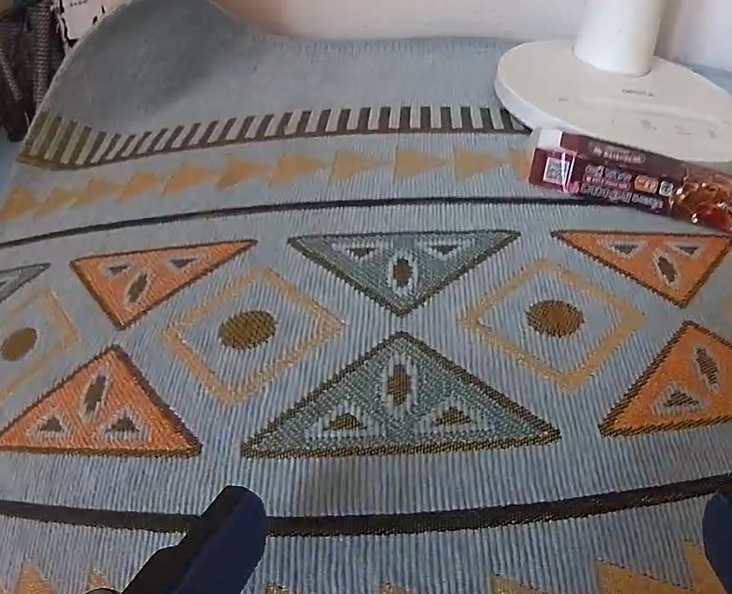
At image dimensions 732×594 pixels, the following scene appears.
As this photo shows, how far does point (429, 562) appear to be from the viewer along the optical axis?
4.45 inches

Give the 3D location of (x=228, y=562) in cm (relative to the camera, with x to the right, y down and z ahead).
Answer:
(-2.9, 5.0, 9.1)

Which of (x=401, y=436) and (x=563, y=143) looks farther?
(x=563, y=143)

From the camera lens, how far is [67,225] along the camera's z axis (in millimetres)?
223

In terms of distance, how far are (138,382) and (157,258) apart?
59mm

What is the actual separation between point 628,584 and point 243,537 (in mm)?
91

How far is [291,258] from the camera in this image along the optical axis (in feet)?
0.627

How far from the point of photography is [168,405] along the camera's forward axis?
0.495 feet

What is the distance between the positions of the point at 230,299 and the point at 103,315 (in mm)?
52

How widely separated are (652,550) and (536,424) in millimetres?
48

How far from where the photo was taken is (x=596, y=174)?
20.1cm

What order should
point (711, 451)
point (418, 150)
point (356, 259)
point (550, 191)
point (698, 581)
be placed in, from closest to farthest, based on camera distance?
point (698, 581), point (711, 451), point (356, 259), point (550, 191), point (418, 150)

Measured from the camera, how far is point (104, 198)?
23.5 cm

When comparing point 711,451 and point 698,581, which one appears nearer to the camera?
point 698,581

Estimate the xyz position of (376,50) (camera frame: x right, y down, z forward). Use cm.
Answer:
(0.0, -16.6, 32.8)

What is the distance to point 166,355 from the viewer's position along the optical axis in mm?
164

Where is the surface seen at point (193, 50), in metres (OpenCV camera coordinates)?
(-0.113, -0.151, 0.288)

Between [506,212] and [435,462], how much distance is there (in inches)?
4.35

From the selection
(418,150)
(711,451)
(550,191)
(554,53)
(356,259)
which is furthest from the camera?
(554,53)

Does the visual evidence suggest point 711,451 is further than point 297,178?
No

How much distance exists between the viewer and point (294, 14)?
0.333 meters

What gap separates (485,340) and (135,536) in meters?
0.118

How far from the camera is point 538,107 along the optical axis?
23.3 cm
